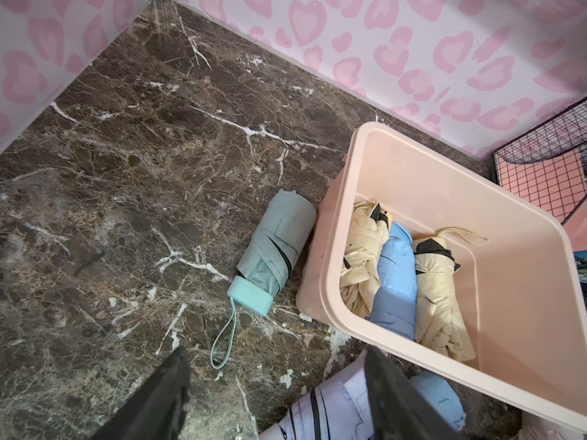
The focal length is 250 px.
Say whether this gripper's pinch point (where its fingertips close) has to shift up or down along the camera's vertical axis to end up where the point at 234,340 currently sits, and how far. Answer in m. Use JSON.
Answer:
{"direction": "down", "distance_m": 0.085}

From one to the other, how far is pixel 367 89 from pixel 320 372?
20.08 inches

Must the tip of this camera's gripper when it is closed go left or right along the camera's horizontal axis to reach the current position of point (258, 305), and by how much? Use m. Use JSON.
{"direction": "left", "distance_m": 0.035}

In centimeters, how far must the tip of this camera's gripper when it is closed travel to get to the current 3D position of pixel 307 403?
22.2

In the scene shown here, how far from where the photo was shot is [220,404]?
0.264 meters

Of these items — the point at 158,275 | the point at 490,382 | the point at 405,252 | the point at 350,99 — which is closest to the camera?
the point at 490,382

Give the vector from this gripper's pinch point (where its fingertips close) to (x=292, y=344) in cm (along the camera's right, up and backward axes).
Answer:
(0.4, -9.7, -21.6)

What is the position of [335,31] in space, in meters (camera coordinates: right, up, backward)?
(0.076, 0.328, -0.464)

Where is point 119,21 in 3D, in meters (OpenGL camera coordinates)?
(-0.301, 0.320, -0.401)

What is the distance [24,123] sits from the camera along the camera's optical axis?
0.961ft

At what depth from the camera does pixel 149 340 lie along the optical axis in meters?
0.261

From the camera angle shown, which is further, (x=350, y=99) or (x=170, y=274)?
(x=350, y=99)

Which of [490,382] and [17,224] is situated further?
[17,224]

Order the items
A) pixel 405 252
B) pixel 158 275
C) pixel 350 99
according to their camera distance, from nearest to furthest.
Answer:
pixel 158 275 < pixel 405 252 < pixel 350 99

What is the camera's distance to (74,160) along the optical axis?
298mm

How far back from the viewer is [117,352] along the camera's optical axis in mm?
248

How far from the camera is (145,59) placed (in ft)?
1.275

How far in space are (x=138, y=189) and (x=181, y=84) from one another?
19.1 centimetres

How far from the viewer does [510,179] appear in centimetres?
57.0

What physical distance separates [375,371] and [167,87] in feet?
1.479

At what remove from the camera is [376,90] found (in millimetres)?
539

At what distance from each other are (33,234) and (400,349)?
0.389m

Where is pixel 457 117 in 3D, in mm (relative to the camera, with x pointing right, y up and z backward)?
(343, 203, -547)

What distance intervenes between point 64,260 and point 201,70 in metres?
0.342

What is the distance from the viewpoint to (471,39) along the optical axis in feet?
1.432

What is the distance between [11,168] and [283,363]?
15.59 inches
